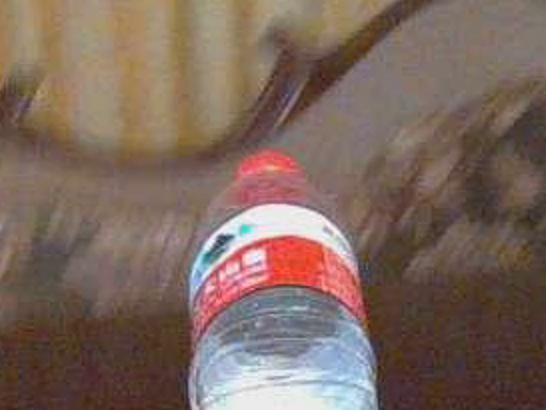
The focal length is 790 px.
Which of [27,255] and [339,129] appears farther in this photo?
[339,129]

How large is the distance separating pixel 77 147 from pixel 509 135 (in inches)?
35.28

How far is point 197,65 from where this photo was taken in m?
2.21

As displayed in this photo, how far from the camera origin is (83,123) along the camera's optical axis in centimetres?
217.7

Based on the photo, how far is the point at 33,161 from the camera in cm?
163.0

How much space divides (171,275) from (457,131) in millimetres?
642

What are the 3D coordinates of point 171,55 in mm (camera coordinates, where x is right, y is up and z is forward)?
(-284, 412, 2199)

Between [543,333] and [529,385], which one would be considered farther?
[543,333]

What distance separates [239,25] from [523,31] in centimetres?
76.2

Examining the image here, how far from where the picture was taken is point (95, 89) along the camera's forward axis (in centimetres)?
216.6

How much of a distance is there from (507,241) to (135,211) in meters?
0.75

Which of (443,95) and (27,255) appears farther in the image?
(443,95)

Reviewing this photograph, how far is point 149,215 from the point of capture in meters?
1.58

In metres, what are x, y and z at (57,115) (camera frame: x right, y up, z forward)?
(-0.587, 0.243, 2.137)

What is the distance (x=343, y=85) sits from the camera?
1.80m

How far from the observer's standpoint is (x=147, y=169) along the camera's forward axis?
5.519 ft

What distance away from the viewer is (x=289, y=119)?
1.79 meters

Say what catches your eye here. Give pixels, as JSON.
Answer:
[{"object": "bottle", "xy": [283, 327]}]
